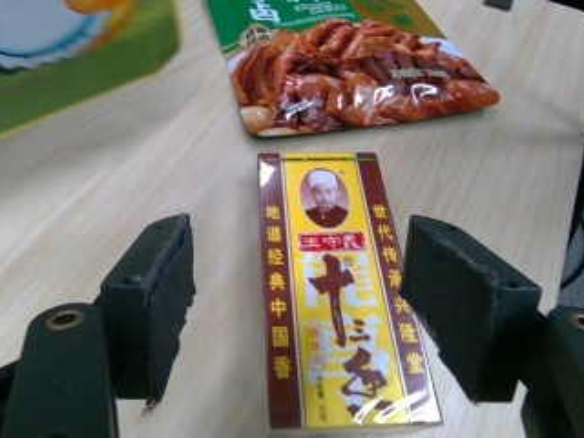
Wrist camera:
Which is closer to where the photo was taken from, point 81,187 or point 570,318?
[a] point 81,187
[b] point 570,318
[b] point 570,318
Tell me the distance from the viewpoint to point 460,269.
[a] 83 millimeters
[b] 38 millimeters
[a] 83 millimeters
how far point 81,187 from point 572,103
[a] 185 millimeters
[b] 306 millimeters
[b] 306 millimeters
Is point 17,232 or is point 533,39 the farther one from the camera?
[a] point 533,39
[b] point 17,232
[a] point 533,39
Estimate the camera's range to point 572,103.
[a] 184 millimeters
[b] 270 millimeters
[b] 270 millimeters
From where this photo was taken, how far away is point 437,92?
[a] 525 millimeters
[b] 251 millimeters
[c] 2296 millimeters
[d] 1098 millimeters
[b] 251 millimeters
